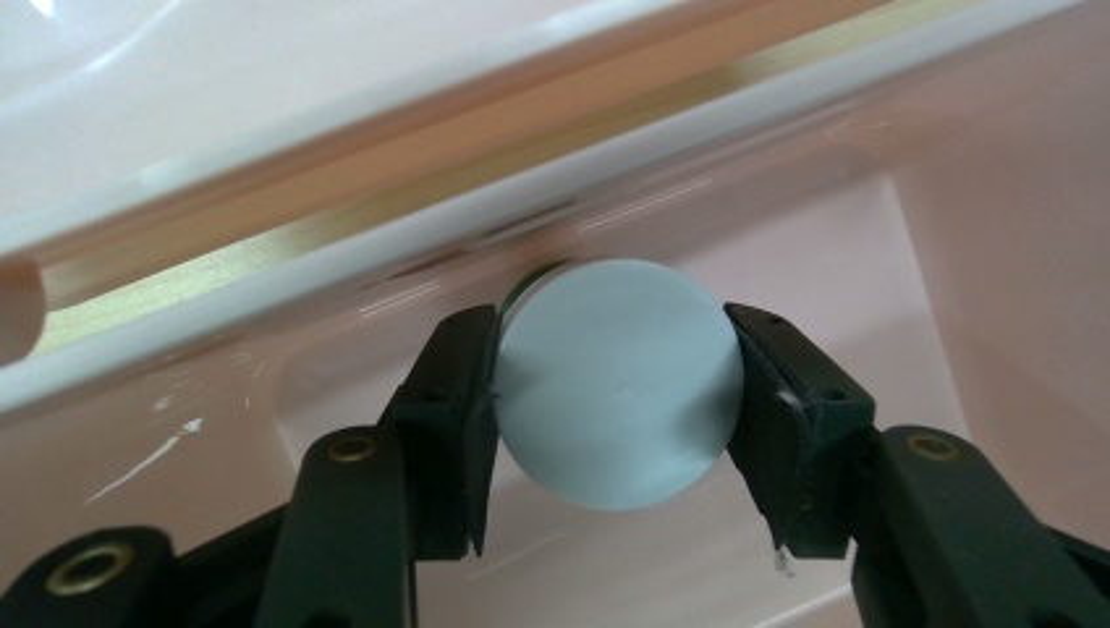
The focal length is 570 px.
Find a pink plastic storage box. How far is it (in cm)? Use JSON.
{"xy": [993, 197], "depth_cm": 15.1}
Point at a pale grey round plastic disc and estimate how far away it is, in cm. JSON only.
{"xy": [616, 385], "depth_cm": 9.0}
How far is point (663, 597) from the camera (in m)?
0.18
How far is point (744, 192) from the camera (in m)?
0.17
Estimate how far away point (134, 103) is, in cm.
15.2
